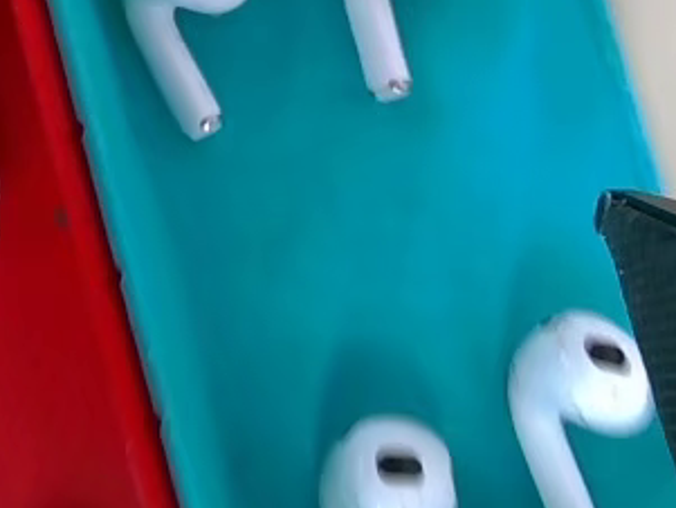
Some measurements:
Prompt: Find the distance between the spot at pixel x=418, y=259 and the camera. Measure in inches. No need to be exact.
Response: 6 inches.

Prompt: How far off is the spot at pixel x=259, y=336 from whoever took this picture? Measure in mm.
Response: 157 millimeters.

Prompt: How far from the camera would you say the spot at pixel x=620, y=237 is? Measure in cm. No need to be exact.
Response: 10 centimeters.

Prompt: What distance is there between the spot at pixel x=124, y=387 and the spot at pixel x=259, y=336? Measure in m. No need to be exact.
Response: 0.04 meters.

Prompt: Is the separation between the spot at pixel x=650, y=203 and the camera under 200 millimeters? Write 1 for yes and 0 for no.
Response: 1

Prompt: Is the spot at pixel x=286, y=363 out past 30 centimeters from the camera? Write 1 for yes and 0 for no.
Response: 0

